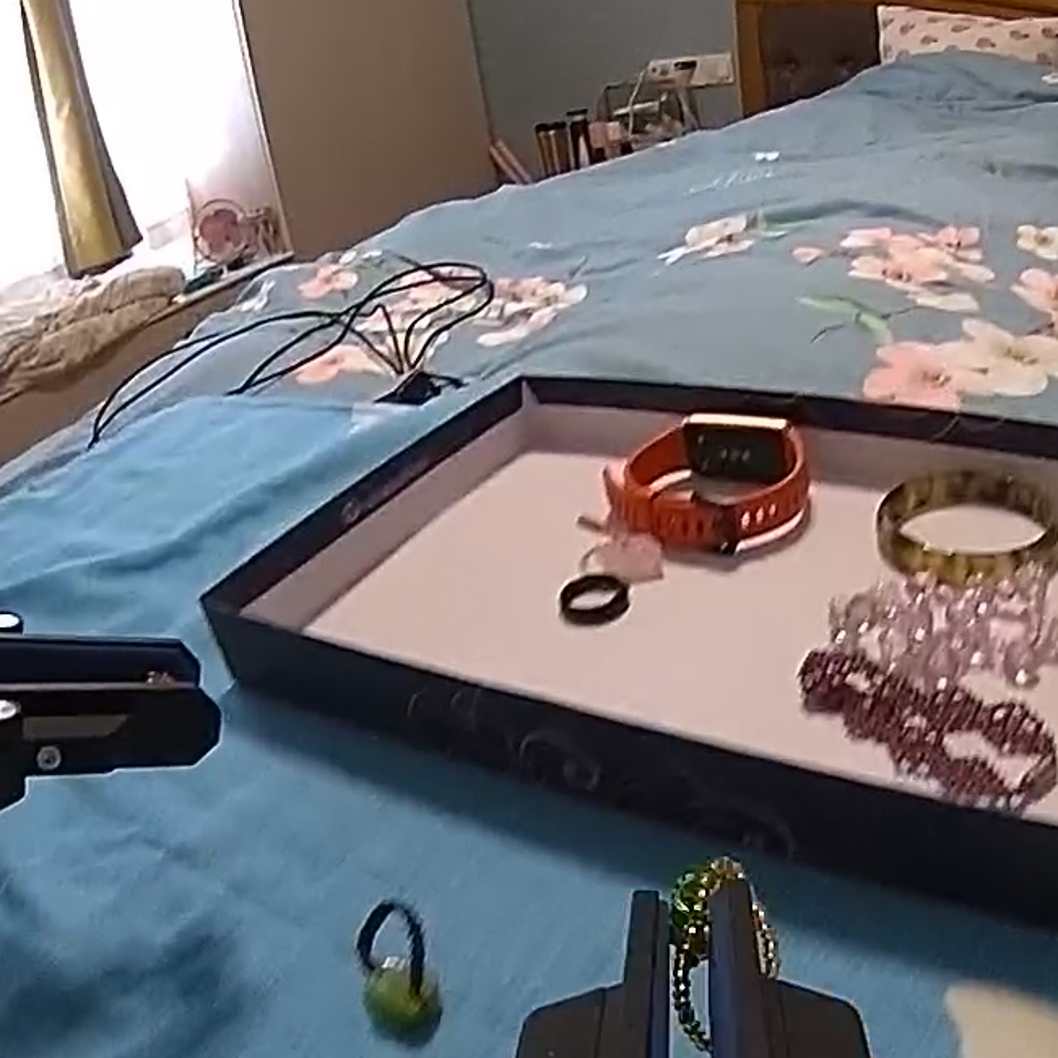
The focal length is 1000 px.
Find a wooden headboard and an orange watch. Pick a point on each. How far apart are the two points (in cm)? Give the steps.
Wooden headboard: pixel (805, 0), depth ~ 196.5 cm
Orange watch: pixel (751, 455), depth ~ 35.8 cm
Gap in the image plane ~ 154.3 cm
Depth gap = 196.5 - 35.8 = 160.7 cm
Distance = sqrt(gap in the image plane**2 + depth gap**2) = sqrt(154.3**2 + 160.7**2) = 222.8 cm
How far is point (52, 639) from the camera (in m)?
0.20
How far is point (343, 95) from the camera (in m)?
2.27
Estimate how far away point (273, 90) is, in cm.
209.0
